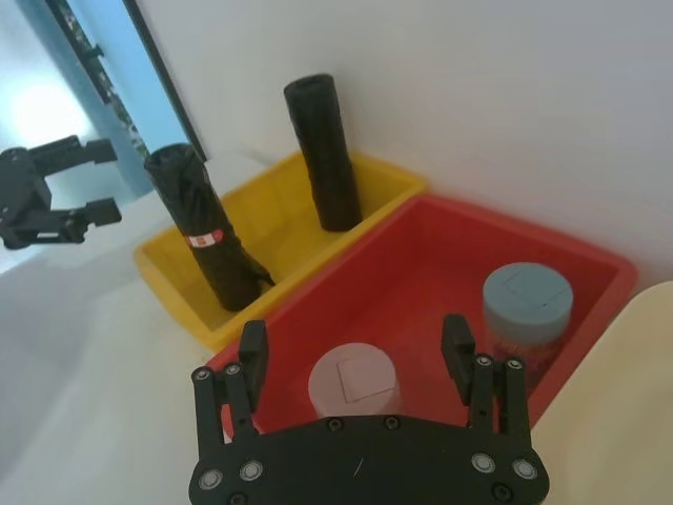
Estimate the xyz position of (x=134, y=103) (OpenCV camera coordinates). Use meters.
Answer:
(-0.584, -0.426, 1.173)

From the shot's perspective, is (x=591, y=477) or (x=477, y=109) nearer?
(x=591, y=477)

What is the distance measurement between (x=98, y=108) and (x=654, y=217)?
2.023m

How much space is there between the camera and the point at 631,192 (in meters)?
0.257

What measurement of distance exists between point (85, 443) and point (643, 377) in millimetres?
419

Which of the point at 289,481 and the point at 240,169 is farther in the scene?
the point at 240,169

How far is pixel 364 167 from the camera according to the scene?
43.0cm

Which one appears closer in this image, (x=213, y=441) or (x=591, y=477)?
(x=213, y=441)

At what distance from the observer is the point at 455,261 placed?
1.213 ft

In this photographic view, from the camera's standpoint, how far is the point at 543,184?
30.5 cm

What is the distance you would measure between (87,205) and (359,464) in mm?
261

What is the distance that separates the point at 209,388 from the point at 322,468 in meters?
0.056

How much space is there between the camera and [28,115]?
1.648 meters

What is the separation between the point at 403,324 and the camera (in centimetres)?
34.8

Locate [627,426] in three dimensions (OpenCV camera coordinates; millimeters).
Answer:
(178, 107, 252)

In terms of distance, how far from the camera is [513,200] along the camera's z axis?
1.090ft

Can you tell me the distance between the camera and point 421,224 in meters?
0.375

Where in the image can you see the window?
[47,105]
